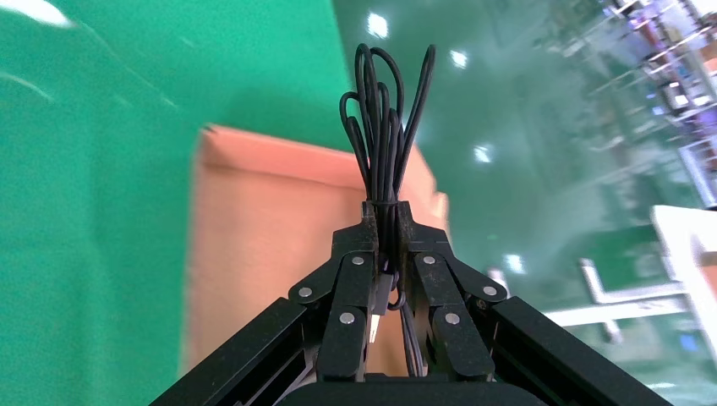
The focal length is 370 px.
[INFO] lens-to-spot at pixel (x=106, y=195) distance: 26.1 centimeters
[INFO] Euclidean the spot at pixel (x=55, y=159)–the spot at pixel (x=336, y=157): 21.0 centimeters
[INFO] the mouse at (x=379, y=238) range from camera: No mouse in this image
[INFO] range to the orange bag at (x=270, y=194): No orange bag in this image
